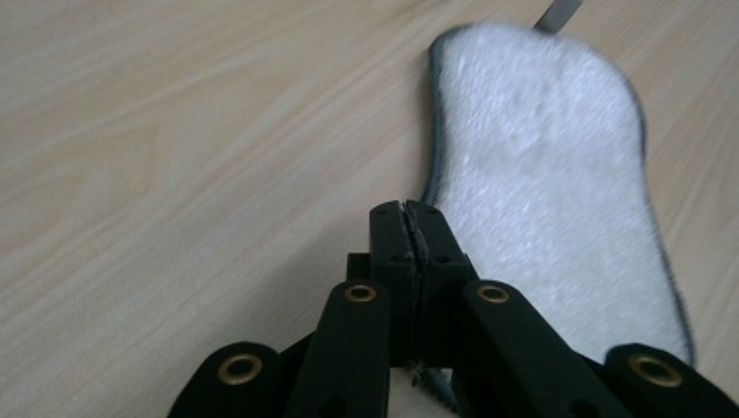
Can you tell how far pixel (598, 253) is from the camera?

144 mm

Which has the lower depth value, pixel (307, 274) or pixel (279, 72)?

pixel (307, 274)

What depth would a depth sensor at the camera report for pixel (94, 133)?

140 mm

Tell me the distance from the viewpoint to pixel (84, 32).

159 mm

